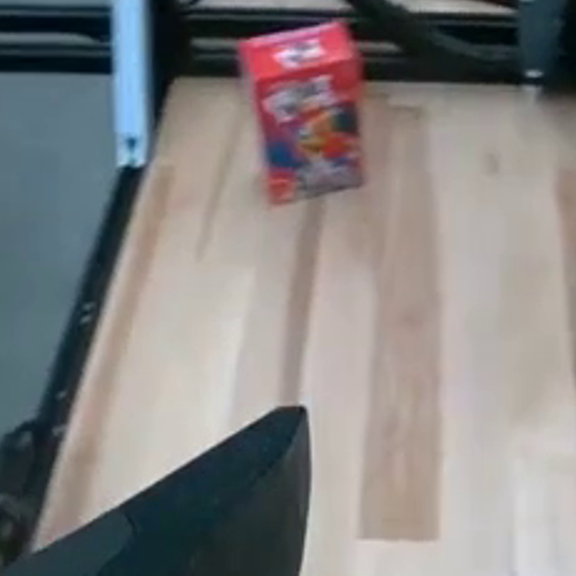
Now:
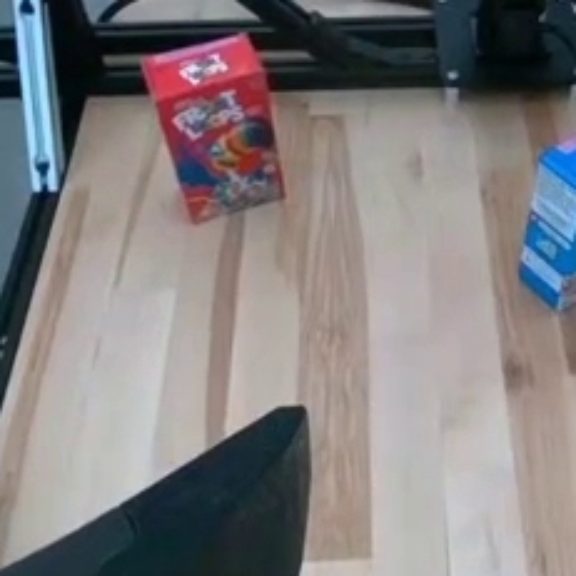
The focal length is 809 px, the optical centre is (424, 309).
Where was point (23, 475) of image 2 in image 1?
[104, 436]
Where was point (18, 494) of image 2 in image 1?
[101, 454]
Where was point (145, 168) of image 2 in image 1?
[228, 149]
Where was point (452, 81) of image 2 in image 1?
[533, 79]
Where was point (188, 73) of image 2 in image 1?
[284, 57]
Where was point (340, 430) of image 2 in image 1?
[411, 414]
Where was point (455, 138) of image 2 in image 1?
[533, 136]
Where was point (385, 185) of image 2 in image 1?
[462, 178]
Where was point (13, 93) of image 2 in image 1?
[104, 70]
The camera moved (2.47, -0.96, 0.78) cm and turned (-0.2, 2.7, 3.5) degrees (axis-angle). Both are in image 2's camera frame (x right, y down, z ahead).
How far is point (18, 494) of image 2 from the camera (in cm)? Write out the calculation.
In image 1: (101, 454)
Lens distortion: small
Corrected for the turn = (101, 454) rotated by (0.2, -2.7, -3.5) degrees = (66, 475)
Disparity in x = 66 - 18 = 48 px
Pixels from centre = 66 - 424 = -358 px
Depth = (focal length * move right - pixels from centre * move ahead) / disparity = (809 * 2.47 - (-358) * 0.78) / 48 = (1998.23 - (-279.24)) / 48 = 2277.47 / 48 = 47.4 cm
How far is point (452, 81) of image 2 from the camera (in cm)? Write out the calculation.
In image 1: (533, 79)
Lens distortion: small
Corrected for the turn = (533, 79) rotated by (0.2, -2.7, -3.5) degrees = (480, 72)
Disparity in x = 480 - 452 = 28 px
Pixels from centre = 480 - 424 = 56 px
Depth = (focal length * move right - pixels from centre * move ahead) / disparity = (809 * 2.47 - 56 * 0.78) / 28 = (1998.23 - 43.68) / 28 = 1954.55 / 28 = 69.8 cm
